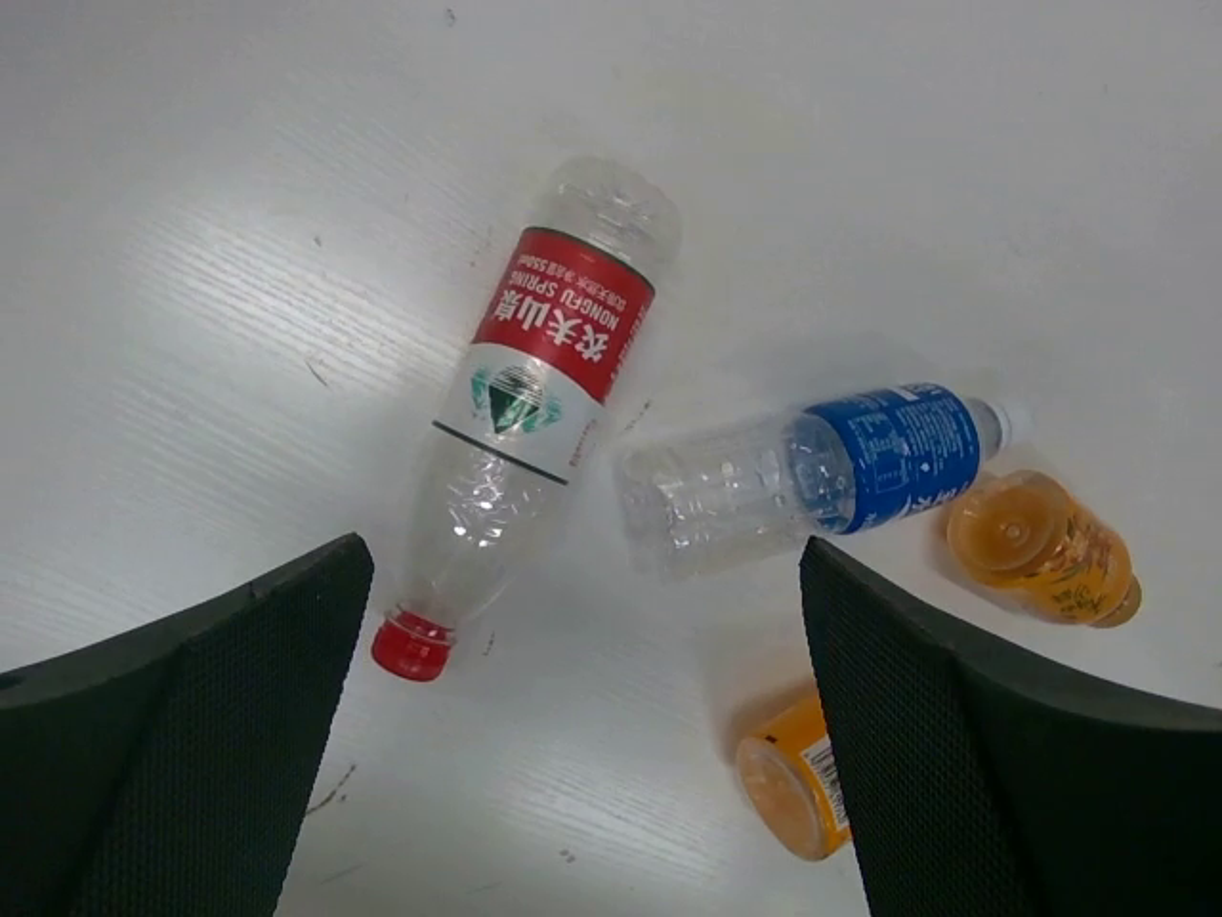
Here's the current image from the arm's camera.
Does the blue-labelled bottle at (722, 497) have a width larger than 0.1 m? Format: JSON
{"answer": false}
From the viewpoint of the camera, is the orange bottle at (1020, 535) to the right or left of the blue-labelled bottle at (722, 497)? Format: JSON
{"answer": "right"}
